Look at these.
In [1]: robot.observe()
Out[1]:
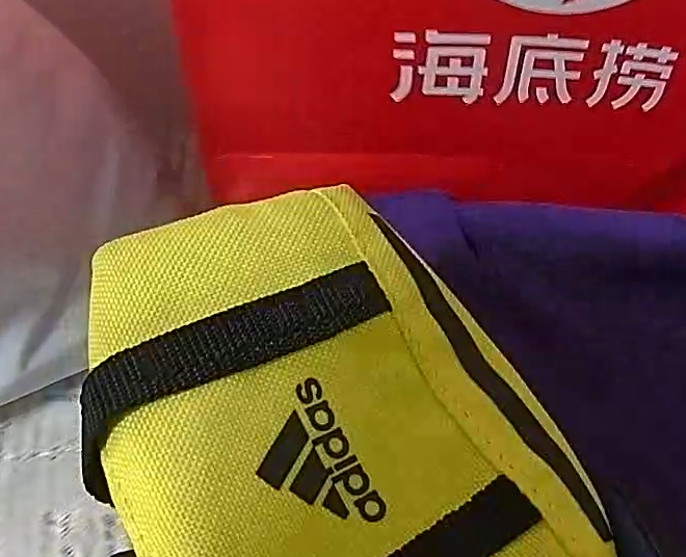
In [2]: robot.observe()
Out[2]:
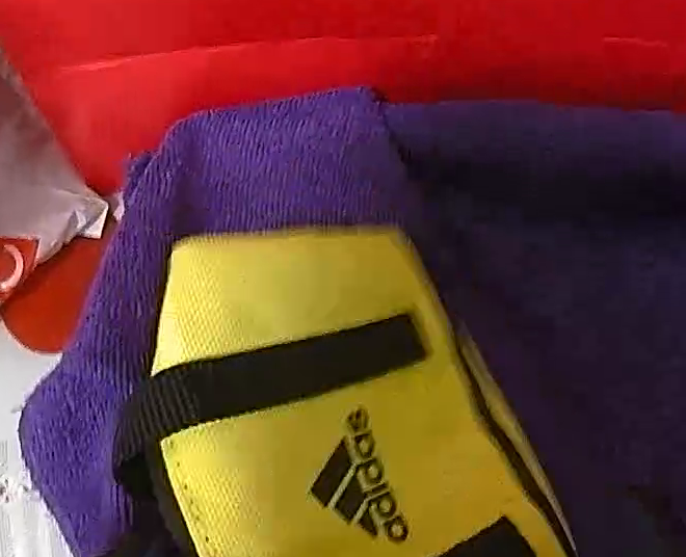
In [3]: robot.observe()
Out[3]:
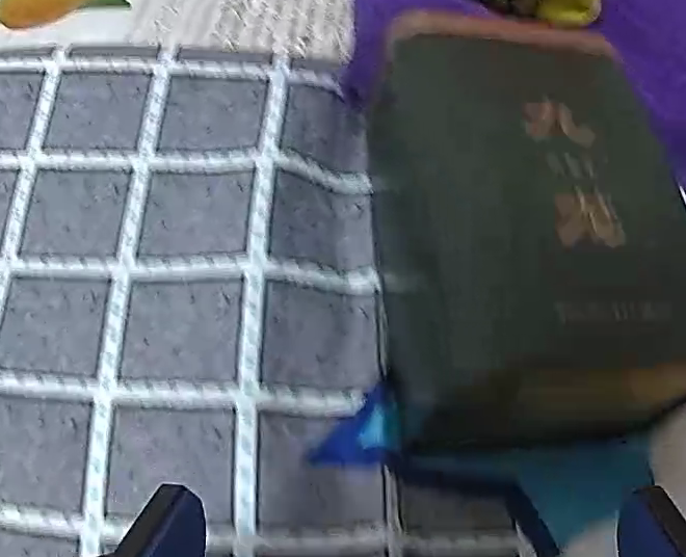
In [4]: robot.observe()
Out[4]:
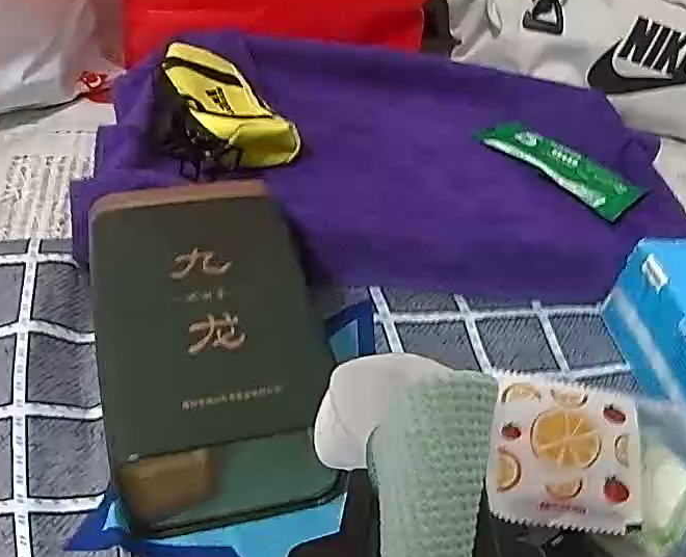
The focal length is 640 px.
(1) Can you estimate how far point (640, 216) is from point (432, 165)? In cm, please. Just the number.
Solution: 14.1
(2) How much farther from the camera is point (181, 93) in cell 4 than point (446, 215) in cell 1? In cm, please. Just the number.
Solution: 11.8
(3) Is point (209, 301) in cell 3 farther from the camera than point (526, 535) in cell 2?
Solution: yes
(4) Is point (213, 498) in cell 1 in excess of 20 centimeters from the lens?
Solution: no
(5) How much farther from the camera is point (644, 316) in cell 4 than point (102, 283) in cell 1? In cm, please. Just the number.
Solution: 18.9
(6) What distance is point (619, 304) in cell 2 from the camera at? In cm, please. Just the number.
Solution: 15.6
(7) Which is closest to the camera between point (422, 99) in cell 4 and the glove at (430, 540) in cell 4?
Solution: glove at (430, 540) in cell 4
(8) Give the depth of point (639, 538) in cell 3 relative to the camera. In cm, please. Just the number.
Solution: 9.4
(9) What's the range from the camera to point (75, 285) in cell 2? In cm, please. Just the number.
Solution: 17.0
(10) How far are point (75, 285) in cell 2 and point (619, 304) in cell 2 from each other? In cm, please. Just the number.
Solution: 14.9
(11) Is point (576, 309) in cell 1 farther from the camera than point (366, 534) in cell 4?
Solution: yes
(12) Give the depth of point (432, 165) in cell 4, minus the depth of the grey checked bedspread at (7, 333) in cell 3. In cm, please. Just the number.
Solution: 22.2
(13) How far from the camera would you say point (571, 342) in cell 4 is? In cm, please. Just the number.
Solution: 31.3
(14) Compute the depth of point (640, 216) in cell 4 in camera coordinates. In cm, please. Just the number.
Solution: 38.4
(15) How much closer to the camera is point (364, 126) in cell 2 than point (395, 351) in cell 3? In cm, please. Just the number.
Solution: 2.8
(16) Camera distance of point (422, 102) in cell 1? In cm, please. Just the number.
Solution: 20.4
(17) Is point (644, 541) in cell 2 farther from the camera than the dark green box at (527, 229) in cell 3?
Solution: no
